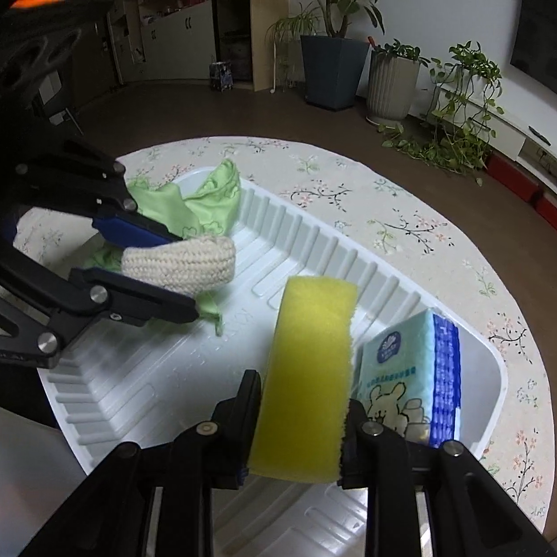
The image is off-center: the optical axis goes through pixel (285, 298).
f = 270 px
Question: Measured from the camera, what are the coordinates of the cream knitted scrunchie along x right, y down, z forward? Please use cm.
Answer: (-4.3, -2.0, 11.9)

Question: Estimate the offset from the camera to the yellow sponge in cm, expressed along x right, y down, z forward.
Answer: (0.7, 2.1, 8.6)

Question: Hey, could you tell me where the blue tissue pack sits relative to the gripper camera? Give me x, y, z in cm, with the axes defined as x right, y down, z forward.
Answer: (4.9, 3.1, 9.8)

